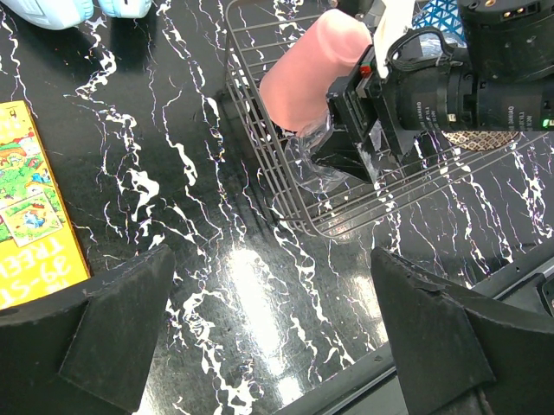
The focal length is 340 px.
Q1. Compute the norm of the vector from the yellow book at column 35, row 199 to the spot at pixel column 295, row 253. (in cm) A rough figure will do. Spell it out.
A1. twenty-eight centimetres

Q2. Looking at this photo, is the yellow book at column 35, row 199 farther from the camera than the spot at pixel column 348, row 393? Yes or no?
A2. no

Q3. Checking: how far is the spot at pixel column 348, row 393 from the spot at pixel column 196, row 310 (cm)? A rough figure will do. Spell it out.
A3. twenty-two centimetres

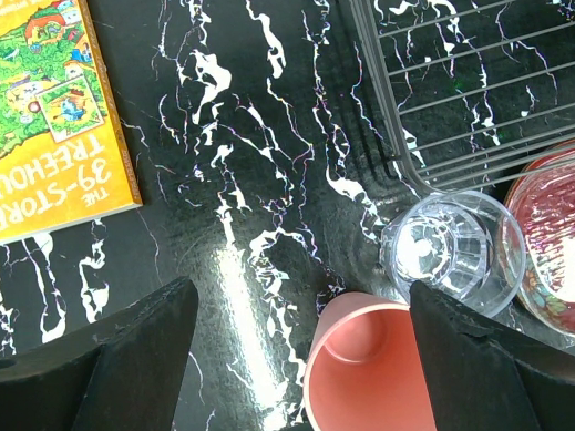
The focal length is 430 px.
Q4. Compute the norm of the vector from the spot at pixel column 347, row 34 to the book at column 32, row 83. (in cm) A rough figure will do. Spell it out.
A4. twenty-four centimetres

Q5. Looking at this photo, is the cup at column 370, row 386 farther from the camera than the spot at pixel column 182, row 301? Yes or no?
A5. yes

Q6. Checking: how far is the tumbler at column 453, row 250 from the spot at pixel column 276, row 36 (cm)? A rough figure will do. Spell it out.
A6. twenty-two centimetres

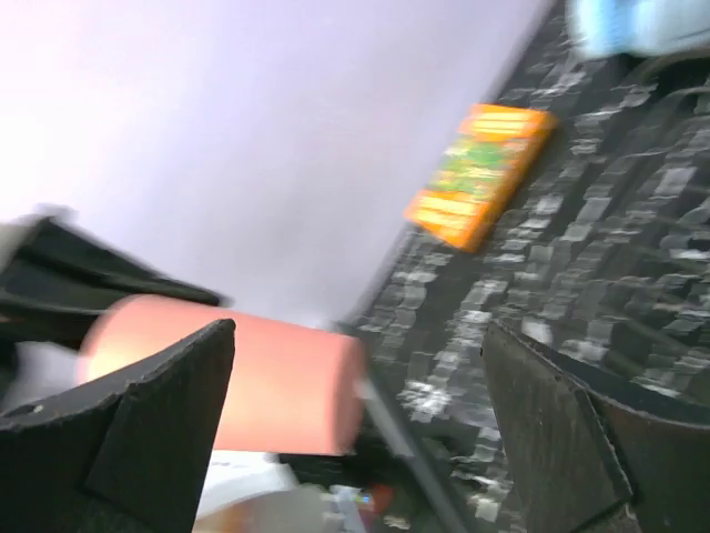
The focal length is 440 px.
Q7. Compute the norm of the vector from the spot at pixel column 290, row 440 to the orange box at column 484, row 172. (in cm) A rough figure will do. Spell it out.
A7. forty-eight centimetres

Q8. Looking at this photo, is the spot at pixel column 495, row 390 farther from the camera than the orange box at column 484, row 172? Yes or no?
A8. no

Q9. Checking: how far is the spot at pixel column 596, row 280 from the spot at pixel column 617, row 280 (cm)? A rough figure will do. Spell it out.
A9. two centimetres

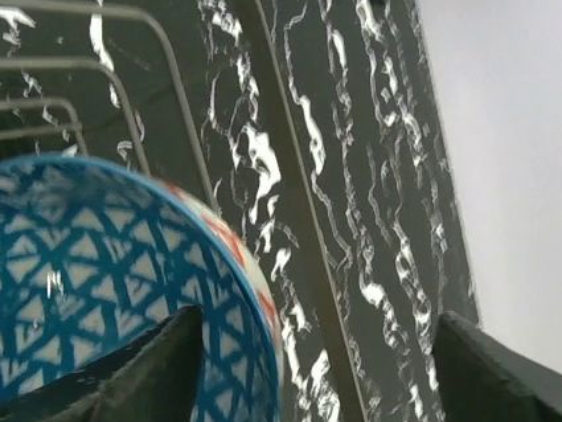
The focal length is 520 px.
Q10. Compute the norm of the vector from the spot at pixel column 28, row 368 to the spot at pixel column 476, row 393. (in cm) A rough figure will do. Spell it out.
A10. fifteen centimetres

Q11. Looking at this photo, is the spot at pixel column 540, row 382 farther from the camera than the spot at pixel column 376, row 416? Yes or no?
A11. no

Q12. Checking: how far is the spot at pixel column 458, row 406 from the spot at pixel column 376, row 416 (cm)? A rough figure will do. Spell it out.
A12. twenty-eight centimetres

